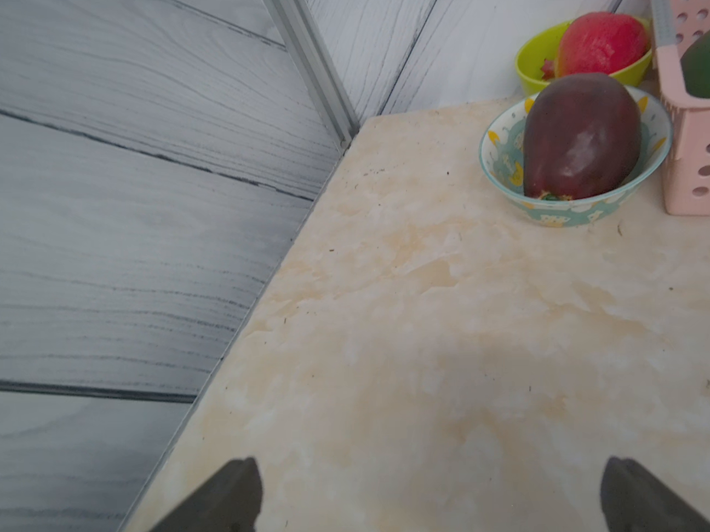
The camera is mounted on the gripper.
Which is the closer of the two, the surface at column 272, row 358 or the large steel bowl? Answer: no large steel bowl in view
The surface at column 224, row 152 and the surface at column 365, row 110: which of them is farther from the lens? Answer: the surface at column 365, row 110
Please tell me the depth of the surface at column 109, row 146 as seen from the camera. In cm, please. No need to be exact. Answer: 32 cm
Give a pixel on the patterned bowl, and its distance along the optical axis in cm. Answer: column 563, row 214, 21 cm
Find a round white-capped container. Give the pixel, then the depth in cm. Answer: not in view
